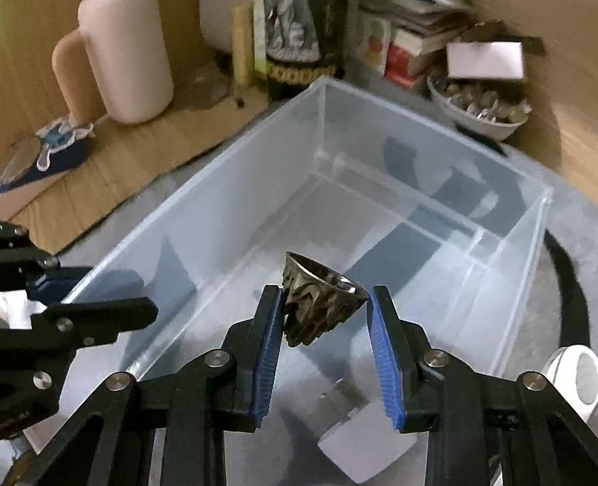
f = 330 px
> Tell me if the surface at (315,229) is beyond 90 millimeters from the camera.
yes
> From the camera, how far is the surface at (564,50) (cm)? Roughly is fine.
About 20 centimeters.
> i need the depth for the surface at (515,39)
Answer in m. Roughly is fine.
Depth: 0.20 meters.
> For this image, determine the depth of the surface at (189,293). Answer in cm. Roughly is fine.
Roughly 20 centimeters from the viewpoint.
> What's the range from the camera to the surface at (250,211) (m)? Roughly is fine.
The depth is 0.21 meters.
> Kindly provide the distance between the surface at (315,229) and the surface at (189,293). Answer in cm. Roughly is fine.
I'd say 9 centimeters.
